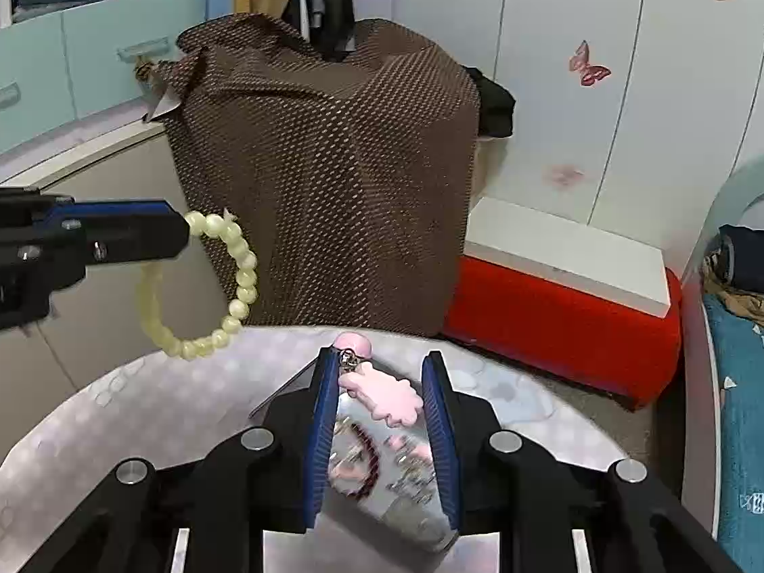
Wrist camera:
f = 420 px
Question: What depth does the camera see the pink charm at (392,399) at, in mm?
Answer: 117

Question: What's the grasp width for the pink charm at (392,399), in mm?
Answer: 12

